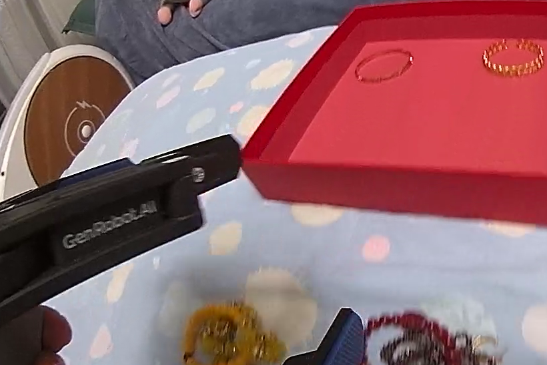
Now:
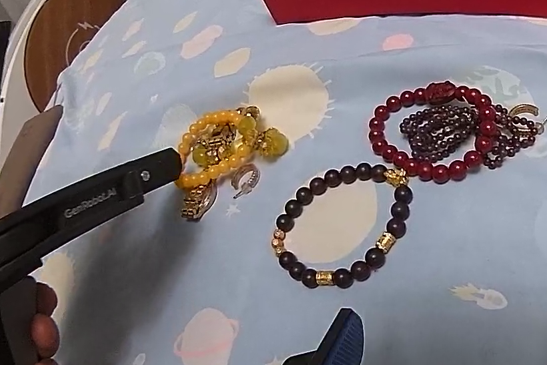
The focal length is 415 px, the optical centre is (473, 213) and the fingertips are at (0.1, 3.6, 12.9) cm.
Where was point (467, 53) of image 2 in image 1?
[438, 280]
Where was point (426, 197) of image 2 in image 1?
out of view
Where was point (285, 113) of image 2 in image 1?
[279, 316]
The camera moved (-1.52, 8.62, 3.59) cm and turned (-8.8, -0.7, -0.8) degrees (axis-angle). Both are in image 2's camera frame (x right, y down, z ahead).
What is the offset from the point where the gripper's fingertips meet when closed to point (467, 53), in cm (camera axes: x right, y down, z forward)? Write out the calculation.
Same point in image 1: (438, 280)
Lens distortion: small
Corrected for the turn = (438, 280) rotated by (8.8, 0.7, 0.8) degrees = (443, 215)
Shift in y = 215 − 53 = 162 px
Pixels from centre = 215 − 213 = 2 px
Depth = (focal length × move down − pixels from centre × move ahead) ÷ shift = (415 × 8.62 − 2 × 3.59) ÷ 162 = (3577.3 − 7.18) ÷ 162 = 3570.12 ÷ 162 = 22.0 cm
Right of the camera ≈ -0.3 cm
Down from the camera ≈ -8.9 cm
Offset = (right, down, depth) − fingertips = (-0.3, -8.9, 22.0) − (0.1, 3.6, 12.9) = (-0.4, -12.5, 9.1) cm
Would the fingertips close on that exact spot? no
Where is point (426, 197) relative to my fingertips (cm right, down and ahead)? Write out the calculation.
Same point in image 1: out of view, so can't triangulate
Depth by eye ≈ 18.0 cm
Right of the camera = (x − centre x) × depth ÷ focal length = (426 − 473) × 18.0 ÷ 415 = -2.0 cm
Down from the camera = (y − centre y) × depth ÷ focal length = (197 − 213) × 18.0 ÷ 415 = -0.7 cm
Offset = (right, down, depth) − fingertips = (-2.0, -0.7, 18.0) − (0.1, 3.6, 12.9) = (-2.1, -4.3, 5.1) cm
Would the fingertips close on that exact spot? no
